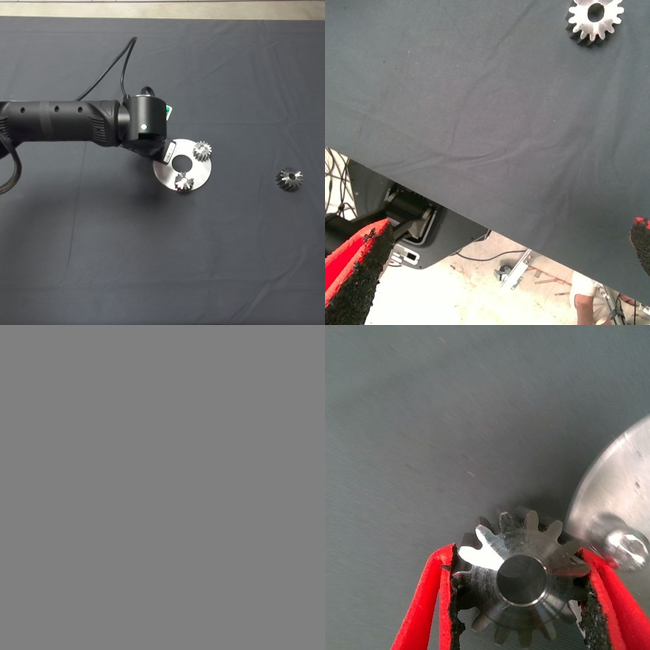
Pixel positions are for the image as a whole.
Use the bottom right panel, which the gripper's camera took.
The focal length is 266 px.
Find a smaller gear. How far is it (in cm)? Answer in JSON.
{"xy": [521, 579], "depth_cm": 7.8}
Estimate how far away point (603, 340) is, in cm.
11.3
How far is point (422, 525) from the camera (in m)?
0.128
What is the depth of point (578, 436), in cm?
11.7
